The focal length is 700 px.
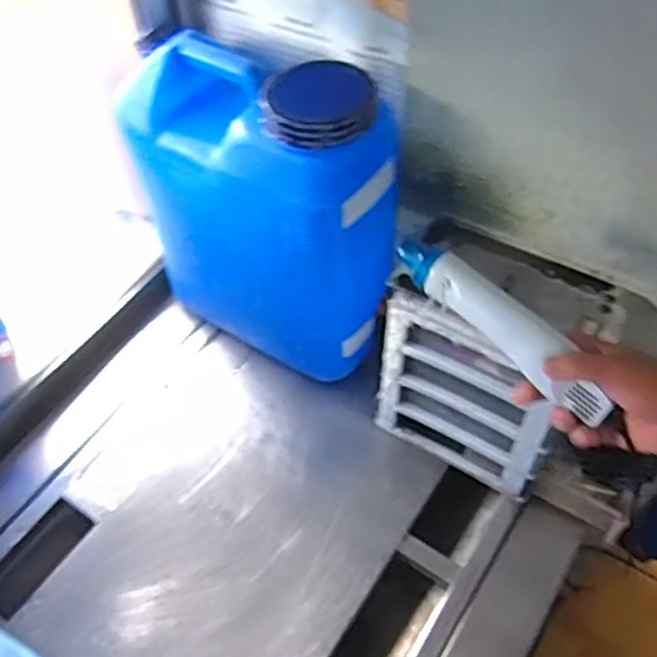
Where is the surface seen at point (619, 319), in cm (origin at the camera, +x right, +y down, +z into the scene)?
(30.1, -0.9, 72.4)

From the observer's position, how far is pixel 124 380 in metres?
1.108

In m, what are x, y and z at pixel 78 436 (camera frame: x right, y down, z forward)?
(-0.365, 0.158, 1.022)

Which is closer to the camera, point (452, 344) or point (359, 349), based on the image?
point (452, 344)

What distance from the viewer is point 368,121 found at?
70.1 centimetres

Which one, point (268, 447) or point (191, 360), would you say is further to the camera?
point (191, 360)

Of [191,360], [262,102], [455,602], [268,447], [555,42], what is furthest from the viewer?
[191,360]

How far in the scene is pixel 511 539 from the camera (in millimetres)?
832

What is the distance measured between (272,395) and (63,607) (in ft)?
1.199

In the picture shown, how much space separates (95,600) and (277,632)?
0.220 meters

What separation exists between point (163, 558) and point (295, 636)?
0.619ft

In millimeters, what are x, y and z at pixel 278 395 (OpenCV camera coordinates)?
(-70, 94, 975)

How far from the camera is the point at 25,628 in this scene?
2.621ft

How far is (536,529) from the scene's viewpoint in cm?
85.1

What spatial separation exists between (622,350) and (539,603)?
1.404 ft

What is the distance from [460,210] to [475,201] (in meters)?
0.026

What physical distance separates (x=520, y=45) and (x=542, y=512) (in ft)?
1.779

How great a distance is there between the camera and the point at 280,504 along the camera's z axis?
87.4 cm

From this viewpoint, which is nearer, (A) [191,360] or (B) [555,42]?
(B) [555,42]

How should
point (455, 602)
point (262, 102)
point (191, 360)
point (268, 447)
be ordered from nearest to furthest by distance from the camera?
point (262, 102), point (455, 602), point (268, 447), point (191, 360)

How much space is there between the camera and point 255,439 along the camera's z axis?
0.932 meters

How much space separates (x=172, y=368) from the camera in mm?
1054

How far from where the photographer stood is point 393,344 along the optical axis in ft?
2.599
